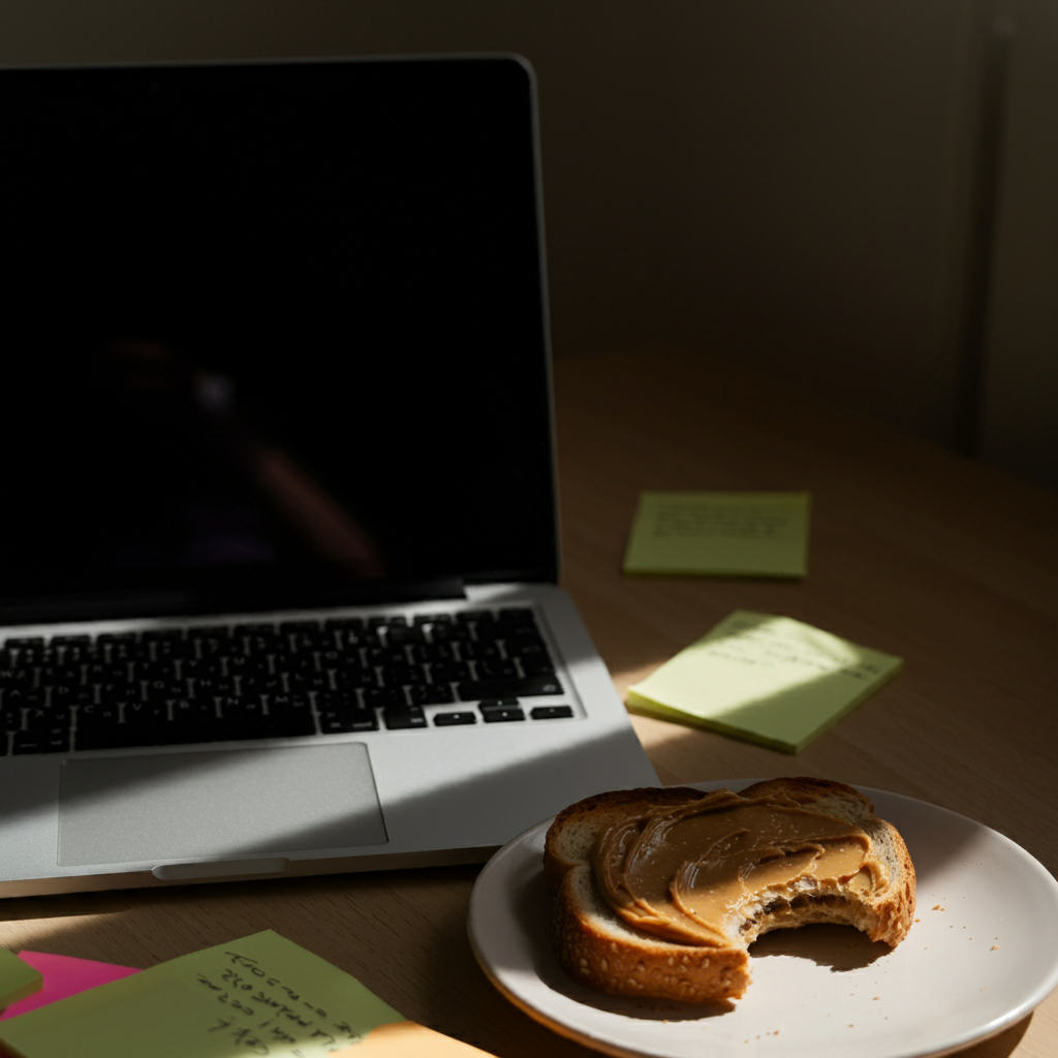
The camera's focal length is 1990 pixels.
### I need the length of the sticky note @ (x=765, y=681).
Around 10.4 centimetres.

### What's the span of the slice of toast @ (x=773, y=908) along its longest direction?
Around 10.5 centimetres.

### How long does the black key @ (x=509, y=688) measure from end to end?
Around 3.7 centimetres.

### Which has the larger distance to the camera, the sticky note @ (x=765, y=681) or the slice of toast @ (x=773, y=908)?
The sticky note.

